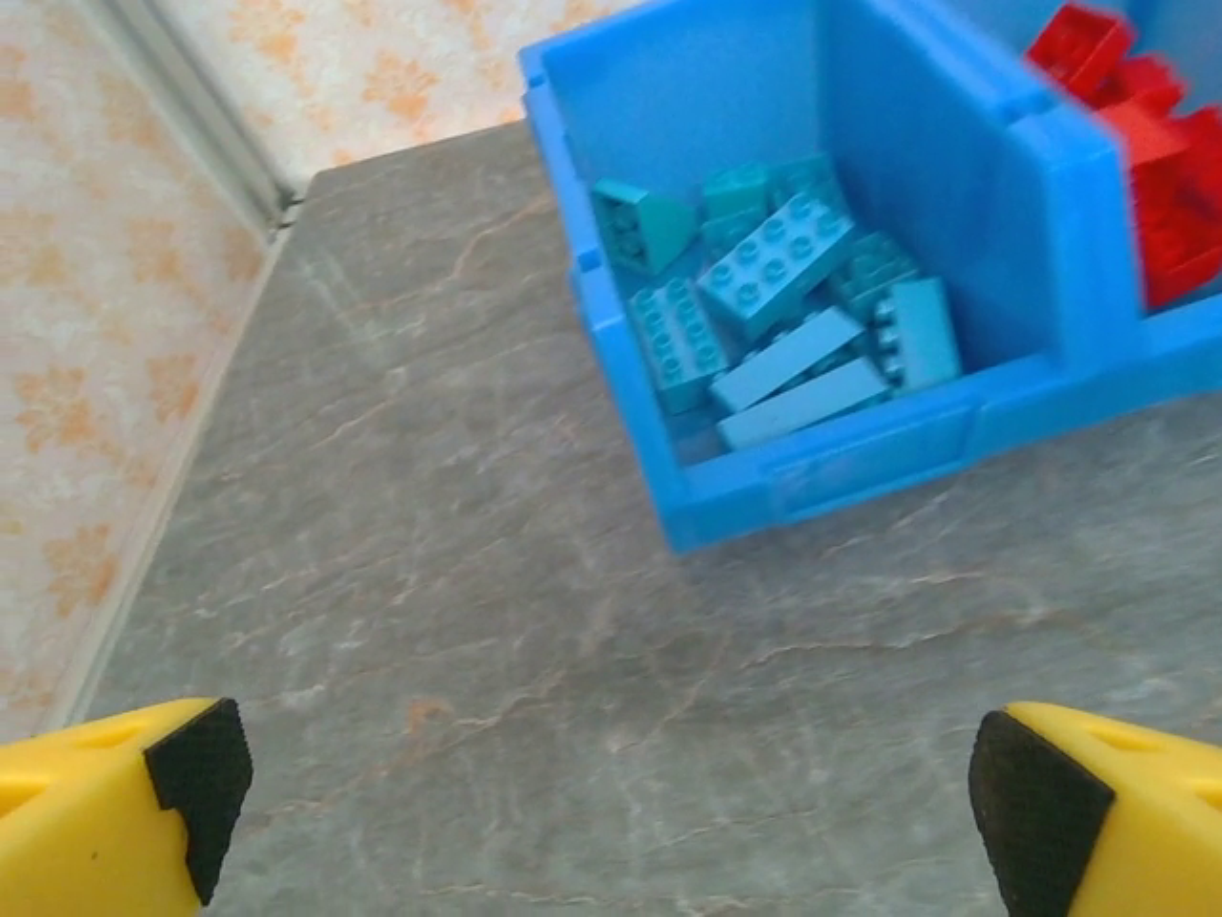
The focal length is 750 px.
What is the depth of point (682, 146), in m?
0.390
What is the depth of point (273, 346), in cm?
46.7
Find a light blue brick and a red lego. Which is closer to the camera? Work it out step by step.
Light blue brick: pixel (829, 329), depth ≈ 30.6 cm
Red lego: pixel (1083, 42), depth ≈ 34.7 cm
Comparison: 30.6 < 34.7
Closer to the camera: light blue brick
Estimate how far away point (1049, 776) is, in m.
0.079
